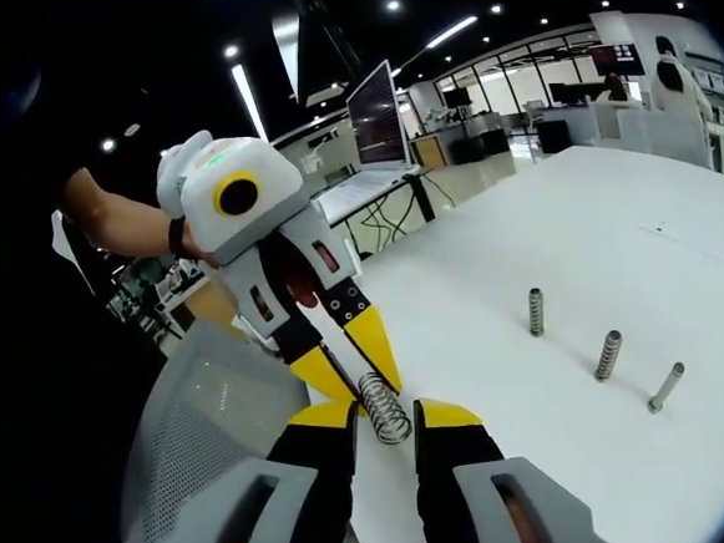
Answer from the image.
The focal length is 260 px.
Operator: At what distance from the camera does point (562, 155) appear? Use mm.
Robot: 693
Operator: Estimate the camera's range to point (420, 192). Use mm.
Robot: 720
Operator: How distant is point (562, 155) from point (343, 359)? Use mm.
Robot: 998
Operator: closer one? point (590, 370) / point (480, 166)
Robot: point (590, 370)
